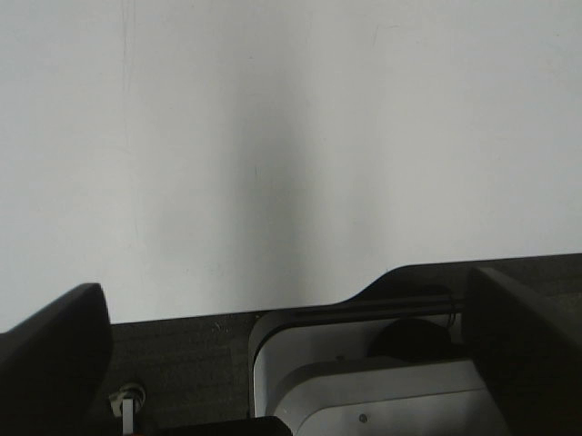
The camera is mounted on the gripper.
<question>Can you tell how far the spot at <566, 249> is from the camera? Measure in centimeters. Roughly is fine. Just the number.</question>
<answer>36</answer>
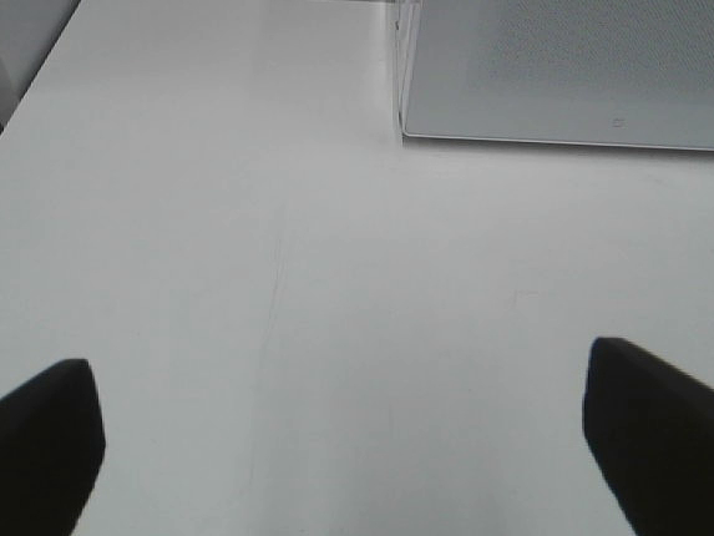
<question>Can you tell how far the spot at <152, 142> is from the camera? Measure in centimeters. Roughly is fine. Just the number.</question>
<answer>53</answer>
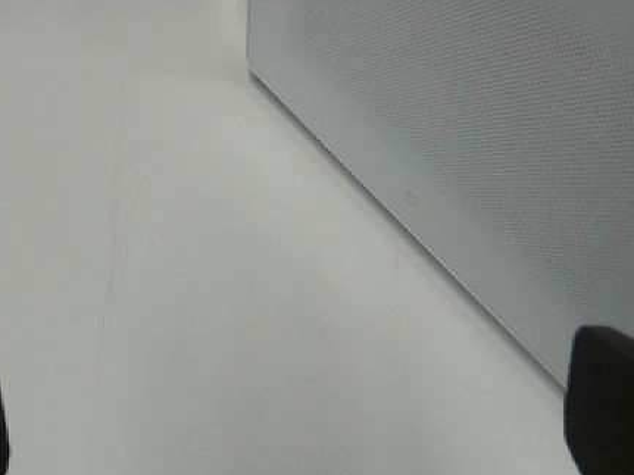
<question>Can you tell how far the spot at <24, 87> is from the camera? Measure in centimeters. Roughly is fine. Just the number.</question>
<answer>52</answer>
